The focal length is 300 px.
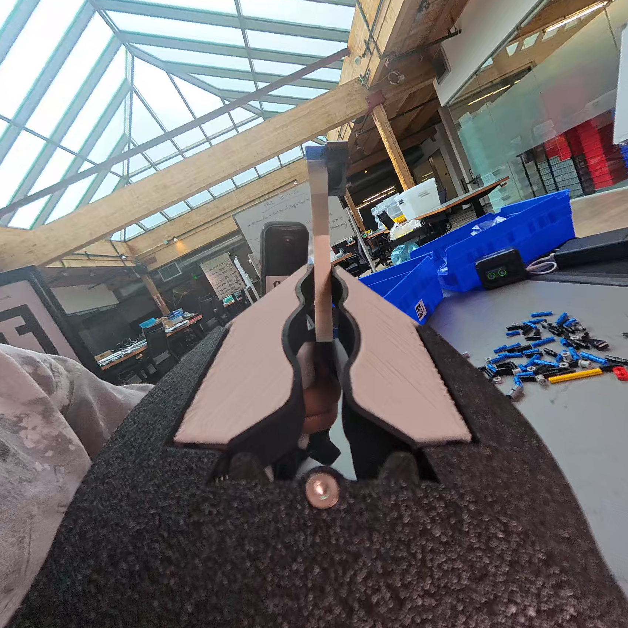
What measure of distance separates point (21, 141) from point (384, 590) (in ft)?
21.858

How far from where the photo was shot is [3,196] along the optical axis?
15.718 feet

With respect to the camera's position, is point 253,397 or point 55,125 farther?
point 55,125

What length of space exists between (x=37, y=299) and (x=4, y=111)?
5580 mm

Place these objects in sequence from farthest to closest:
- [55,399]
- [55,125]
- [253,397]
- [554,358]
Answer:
[55,125]
[55,399]
[554,358]
[253,397]

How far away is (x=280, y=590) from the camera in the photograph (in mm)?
43

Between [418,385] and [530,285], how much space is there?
54.3 cm

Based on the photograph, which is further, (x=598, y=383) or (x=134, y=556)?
(x=598, y=383)

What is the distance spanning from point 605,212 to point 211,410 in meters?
4.255

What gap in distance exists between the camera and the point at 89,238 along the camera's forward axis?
499.7cm

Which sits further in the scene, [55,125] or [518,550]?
[55,125]

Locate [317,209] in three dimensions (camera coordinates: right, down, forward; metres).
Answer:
(0.002, -0.045, 0.125)

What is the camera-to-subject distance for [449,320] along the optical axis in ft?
1.696

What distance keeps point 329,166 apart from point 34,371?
14.64 inches

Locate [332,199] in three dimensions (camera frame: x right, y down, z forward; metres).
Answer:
(0.176, -0.994, 2.524)

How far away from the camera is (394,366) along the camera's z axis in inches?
3.19

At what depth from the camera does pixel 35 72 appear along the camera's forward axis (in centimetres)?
395.8

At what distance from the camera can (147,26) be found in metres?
4.245

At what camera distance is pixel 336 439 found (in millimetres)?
360

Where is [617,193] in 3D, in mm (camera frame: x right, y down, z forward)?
(3662, -1456, 3348)

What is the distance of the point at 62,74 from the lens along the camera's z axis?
417.2 cm

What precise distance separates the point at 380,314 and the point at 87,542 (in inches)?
3.36

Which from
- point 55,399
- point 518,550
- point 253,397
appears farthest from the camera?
point 55,399
